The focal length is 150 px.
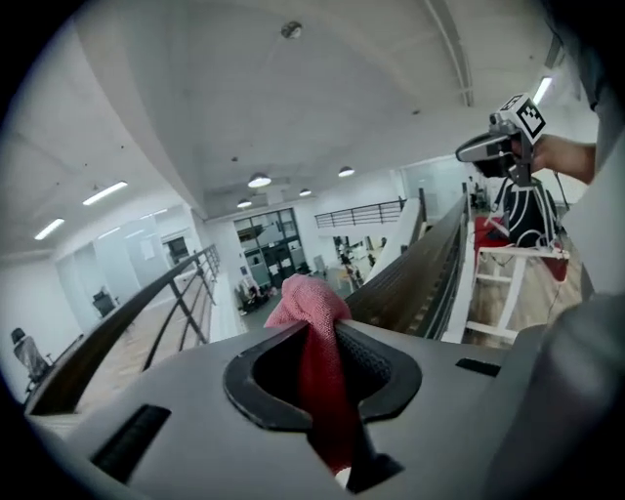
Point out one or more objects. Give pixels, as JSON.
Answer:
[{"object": "red cloth", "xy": [305, 298]}, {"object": "wooden handrail", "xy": [419, 276]}]

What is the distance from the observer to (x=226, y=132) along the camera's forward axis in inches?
100.15

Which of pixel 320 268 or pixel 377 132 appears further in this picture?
pixel 320 268

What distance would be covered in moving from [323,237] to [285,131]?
7.09 meters

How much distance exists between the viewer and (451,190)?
4231 millimetres

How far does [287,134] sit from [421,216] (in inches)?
186.53

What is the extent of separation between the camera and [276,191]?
597.4 centimetres

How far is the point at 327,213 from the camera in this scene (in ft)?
26.42

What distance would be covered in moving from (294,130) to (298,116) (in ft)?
1.81

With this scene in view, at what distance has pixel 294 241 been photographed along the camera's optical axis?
8.99m

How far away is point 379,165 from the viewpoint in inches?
199.85

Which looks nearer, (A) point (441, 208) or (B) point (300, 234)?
(A) point (441, 208)

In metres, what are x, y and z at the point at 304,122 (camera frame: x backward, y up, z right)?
(-3.131, 3.277, -0.368)

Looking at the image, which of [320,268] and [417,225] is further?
[320,268]

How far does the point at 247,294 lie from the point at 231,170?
17.829 feet

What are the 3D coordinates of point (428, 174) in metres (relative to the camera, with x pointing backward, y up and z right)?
(-4.719, 2.978, 4.356)

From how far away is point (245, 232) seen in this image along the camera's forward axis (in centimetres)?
721.1

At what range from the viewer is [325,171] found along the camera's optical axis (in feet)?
22.19
